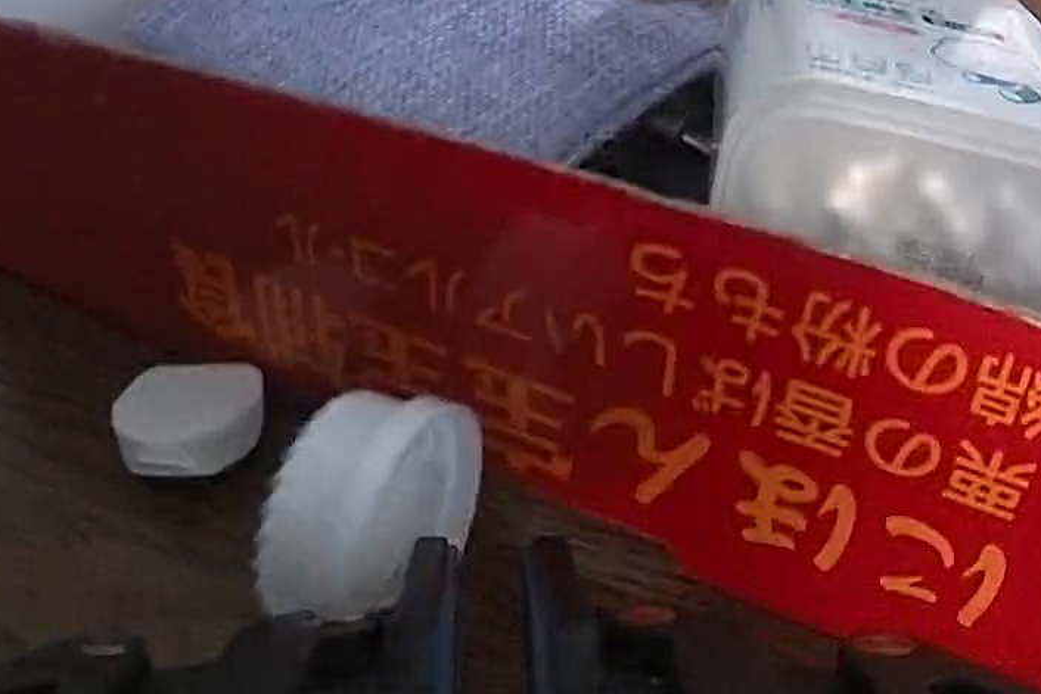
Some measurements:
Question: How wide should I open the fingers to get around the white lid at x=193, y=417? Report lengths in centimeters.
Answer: Around 2.8 cm, I'd say.

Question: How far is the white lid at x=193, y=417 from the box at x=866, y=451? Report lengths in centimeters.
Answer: It's about 11.4 cm.

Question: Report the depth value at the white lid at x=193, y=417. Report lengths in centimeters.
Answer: Looks like 18.9 cm.

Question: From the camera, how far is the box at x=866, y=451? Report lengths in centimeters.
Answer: Depth: 13.9 cm.

